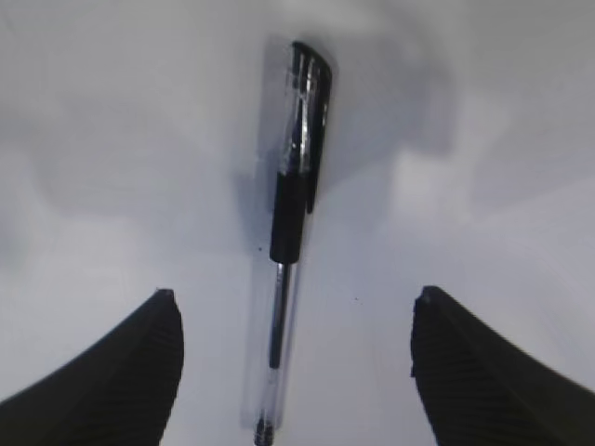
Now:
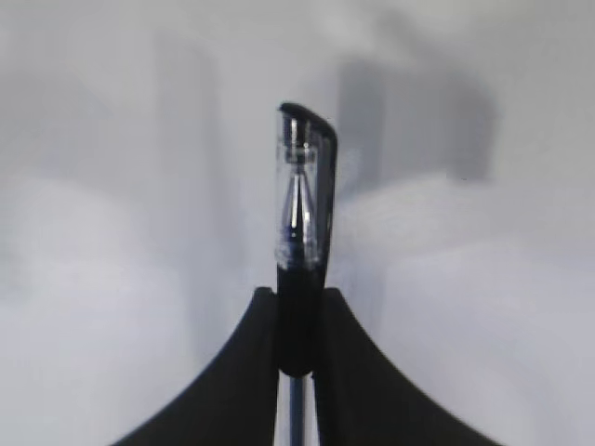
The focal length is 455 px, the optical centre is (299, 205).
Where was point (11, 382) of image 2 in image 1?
[31, 359]
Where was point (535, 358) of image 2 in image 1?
[524, 260]
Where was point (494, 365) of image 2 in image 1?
[483, 273]
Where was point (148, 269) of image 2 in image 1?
[129, 233]
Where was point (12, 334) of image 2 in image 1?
[21, 314]
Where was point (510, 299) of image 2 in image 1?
[487, 204]
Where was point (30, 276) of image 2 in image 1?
[23, 256]
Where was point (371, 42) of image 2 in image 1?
out of view
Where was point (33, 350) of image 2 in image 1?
[43, 326]
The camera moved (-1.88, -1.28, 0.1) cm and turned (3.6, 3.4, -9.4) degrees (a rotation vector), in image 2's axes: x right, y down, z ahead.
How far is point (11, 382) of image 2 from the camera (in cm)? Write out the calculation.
In image 1: (31, 359)
Lens distortion: small
With the camera's turn undone = (31, 359) rotated by (-3.6, -3.4, 9.4) degrees = (-39, 347)
Disparity in x = -39 - 11 = -50 px
Pixels from centre = -39 - 299 = -338 px
Depth = (focal length * move right - pixels from centre * move ahead) / disparity = (455 * (-1.88) - (-338) * 0.1) / (-50) = (-855.4 - (-33.8)) / (-50) = -821.6 / (-50) = 16.4 cm
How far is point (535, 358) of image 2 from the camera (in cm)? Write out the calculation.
In image 1: (524, 260)
Lens distortion: small
With the camera's turn undone = (524, 260) rotated by (-3.6, -3.4, 9.4) degrees = (480, 321)
Disparity in x = 480 - 535 = -55 px
Pixels from centre = 480 - 299 = 181 px
Depth = (focal length * move right - pixels from centre * move ahead) / disparity = (455 * (-1.88) - 181 * 0.1) / (-55) = (-855.4 - 18.1) / (-55) = -873.5 / (-55) = 15.9 cm
